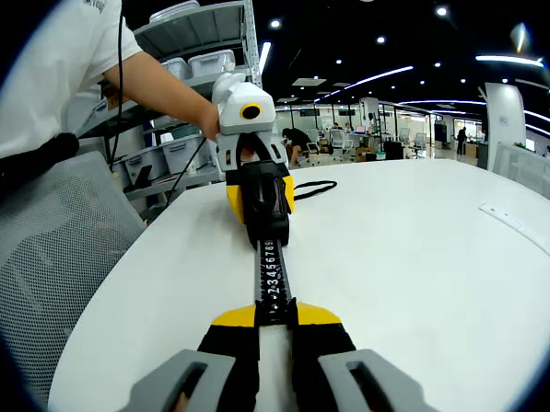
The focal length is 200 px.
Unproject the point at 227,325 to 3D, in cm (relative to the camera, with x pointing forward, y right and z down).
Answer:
(7.9, -2.3, 5.7)

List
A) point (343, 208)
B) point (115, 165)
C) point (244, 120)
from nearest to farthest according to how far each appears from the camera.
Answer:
point (244, 120)
point (343, 208)
point (115, 165)

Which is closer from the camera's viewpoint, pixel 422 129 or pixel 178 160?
pixel 178 160

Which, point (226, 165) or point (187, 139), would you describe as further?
point (187, 139)

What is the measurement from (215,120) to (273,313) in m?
0.282

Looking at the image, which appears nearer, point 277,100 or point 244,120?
point 244,120

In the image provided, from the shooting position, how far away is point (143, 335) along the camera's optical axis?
98mm

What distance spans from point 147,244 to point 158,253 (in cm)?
4.6

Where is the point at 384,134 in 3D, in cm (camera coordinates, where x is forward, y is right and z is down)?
(460.5, 306.0, -203.8)

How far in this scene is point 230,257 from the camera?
7.57 inches

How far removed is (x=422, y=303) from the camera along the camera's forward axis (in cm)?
9.7

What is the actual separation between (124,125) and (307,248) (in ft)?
5.547

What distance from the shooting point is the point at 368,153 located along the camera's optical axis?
407.5 cm

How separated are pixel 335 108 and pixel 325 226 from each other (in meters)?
6.254

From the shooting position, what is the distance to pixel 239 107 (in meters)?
0.215

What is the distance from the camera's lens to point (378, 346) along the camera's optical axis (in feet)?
0.263

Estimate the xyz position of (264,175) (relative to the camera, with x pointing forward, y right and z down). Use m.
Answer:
(0.202, -0.011, -0.032)

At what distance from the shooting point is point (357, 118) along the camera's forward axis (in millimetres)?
5345

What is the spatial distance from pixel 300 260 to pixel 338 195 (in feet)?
0.618

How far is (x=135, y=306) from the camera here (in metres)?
0.126

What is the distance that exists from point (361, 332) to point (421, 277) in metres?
0.076

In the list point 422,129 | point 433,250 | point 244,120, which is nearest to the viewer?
point 433,250

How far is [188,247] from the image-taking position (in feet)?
0.727
